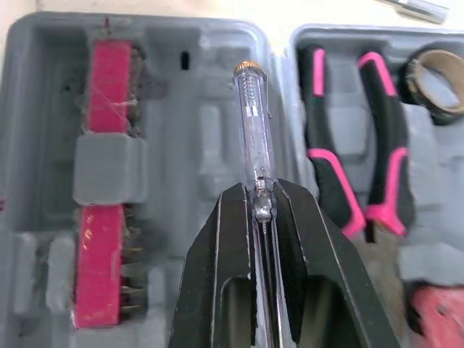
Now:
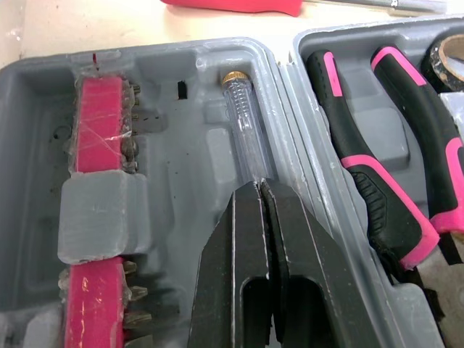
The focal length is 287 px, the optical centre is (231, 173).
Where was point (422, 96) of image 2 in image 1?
[388, 105]
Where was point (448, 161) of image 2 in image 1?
[390, 165]
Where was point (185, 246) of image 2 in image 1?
[173, 200]
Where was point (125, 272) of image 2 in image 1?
[125, 215]
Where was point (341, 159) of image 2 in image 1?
[308, 150]
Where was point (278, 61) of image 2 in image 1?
[272, 52]
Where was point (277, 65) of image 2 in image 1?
[271, 56]
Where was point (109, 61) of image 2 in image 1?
[120, 28]
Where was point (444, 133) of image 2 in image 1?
[395, 141]
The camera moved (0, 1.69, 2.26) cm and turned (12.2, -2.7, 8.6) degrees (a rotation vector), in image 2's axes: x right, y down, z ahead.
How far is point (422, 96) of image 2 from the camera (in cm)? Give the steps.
In image 1: (388, 105)
Lens distortion: small
Corrected for the turn = (388, 105) rotated by (-12.2, 2.7, -8.6) degrees = (393, 143)
Disparity in y = 143 - 96 = 47 px
Pixels from centre = 143 - 173 = -30 px
Depth = (focal length * move down - pixels from centre * move ahead) / disparity = (287 * 1.69 - (-30) * 2.26) / 47 = (485.03 - (-67.8)) / 47 = 552.83 / 47 = 11.8 cm
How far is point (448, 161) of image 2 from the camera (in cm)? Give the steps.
In image 1: (390, 165)
Lens distortion: small
Corrected for the turn = (390, 165) rotated by (-12.2, 2.7, -8.6) degrees = (411, 201)
Disparity in y = 201 - 161 = 40 px
Pixels from centre = 201 - 173 = 28 px
Depth = (focal length * move down - pixels from centre * move ahead) / disparity = (287 * 1.69 - 28 * 2.26) / 40 = (485.03 - 63.28) / 40 = 421.75 / 40 = 10.5 cm
